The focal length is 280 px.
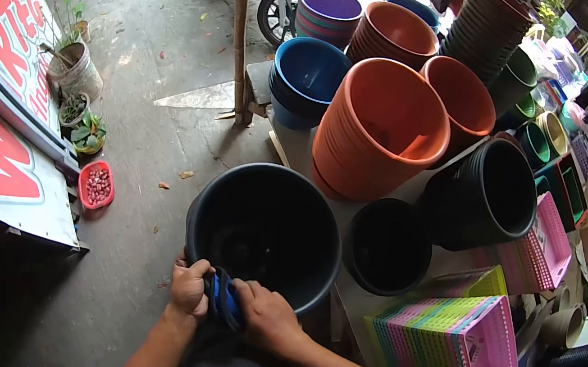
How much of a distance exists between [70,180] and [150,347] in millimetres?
1408

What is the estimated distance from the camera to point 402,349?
0.68 meters

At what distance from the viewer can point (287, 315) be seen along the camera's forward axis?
41.4cm

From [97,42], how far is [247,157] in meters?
1.66

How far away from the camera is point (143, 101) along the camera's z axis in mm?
1536

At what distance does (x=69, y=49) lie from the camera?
4.095 feet

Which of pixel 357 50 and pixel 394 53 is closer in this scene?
pixel 394 53

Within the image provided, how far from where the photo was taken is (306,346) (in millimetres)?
376

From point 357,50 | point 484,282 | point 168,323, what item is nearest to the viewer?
point 168,323

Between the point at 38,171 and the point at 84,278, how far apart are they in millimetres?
630

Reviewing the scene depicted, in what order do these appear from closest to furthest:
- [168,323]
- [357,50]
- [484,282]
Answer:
[168,323], [484,282], [357,50]

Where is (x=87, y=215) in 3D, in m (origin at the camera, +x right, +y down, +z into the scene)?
(-1.158, 0.211, 1.252)

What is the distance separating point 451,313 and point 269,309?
47.4 cm

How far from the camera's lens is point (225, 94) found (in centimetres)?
165.7

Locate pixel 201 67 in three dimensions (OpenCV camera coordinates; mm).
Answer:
(-635, -797, 1717)

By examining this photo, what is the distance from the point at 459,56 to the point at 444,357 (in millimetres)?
986

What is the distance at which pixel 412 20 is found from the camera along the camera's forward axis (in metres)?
0.84

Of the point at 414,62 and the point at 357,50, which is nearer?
the point at 414,62

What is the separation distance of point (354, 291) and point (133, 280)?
107.1cm

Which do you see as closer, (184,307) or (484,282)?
(184,307)

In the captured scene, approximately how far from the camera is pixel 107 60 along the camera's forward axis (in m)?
1.60

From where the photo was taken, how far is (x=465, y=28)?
73.1 centimetres

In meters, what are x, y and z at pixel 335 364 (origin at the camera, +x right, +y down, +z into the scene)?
(0.067, 0.279, 0.358)
